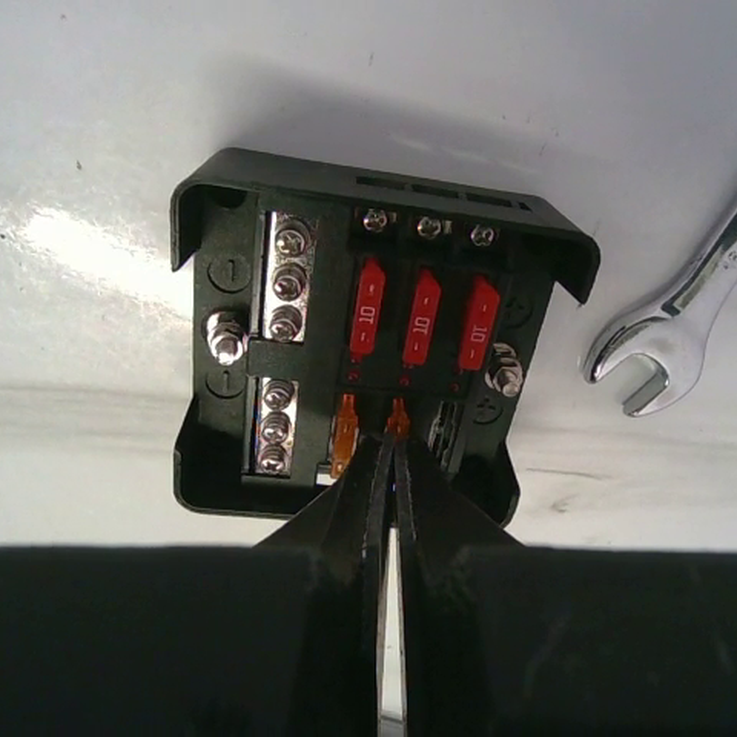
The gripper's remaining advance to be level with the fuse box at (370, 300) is 1.2 cm.
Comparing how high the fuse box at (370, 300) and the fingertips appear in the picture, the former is higher.
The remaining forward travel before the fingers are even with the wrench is 3.6 cm.
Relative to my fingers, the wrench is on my right.
